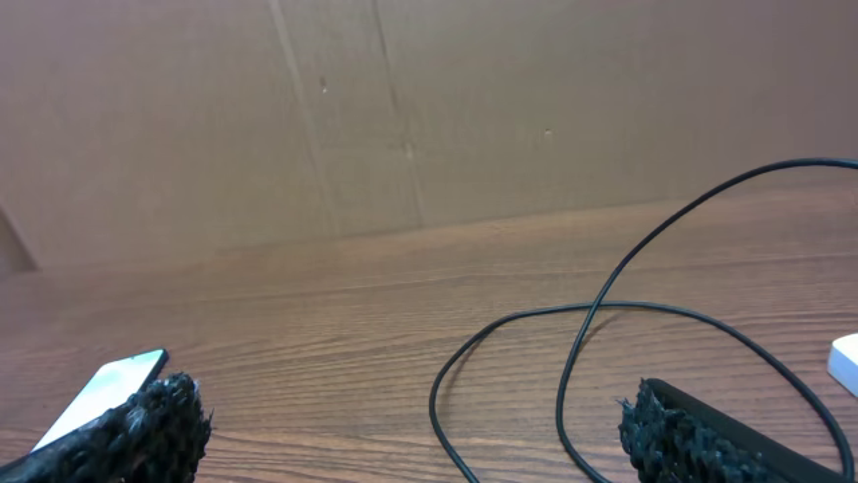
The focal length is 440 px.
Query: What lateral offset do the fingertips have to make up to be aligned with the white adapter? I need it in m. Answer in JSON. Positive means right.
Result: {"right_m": 0.27}
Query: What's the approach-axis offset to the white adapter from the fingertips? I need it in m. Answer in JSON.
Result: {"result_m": 0.16}
